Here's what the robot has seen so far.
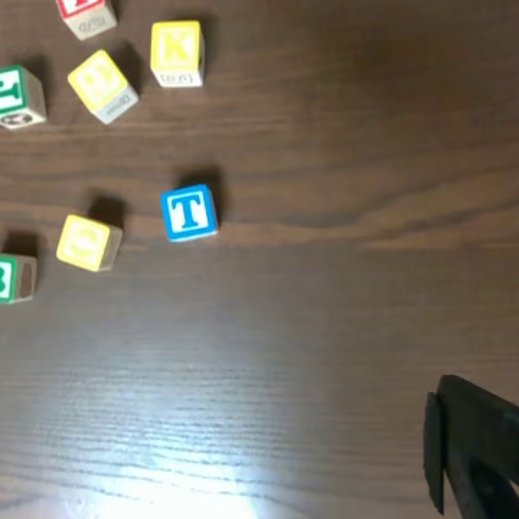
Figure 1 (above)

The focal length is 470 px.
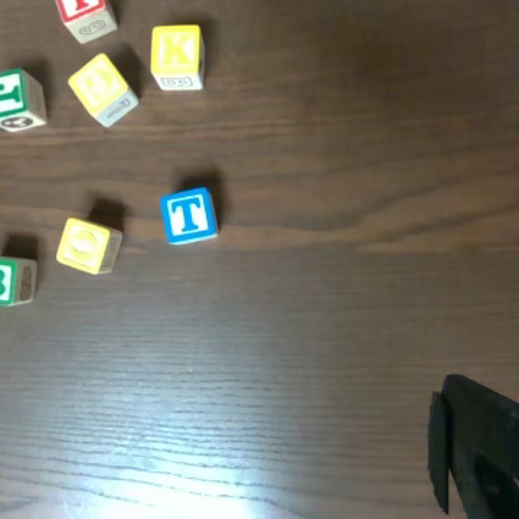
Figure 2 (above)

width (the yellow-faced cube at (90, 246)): 39 millimeters.
